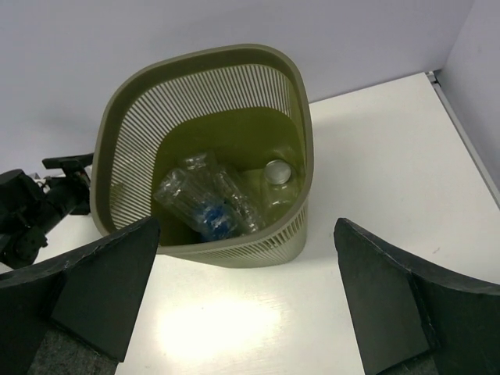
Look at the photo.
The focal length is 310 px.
Q: Before I do anything, I need to know how wide the pale cap is.
1) 3.1 cm 2) 5.3 cm
A: 2
Q: Estimate the camera's range to the blue label.
1) 105.7 cm 2) 50.0 cm
A: 2
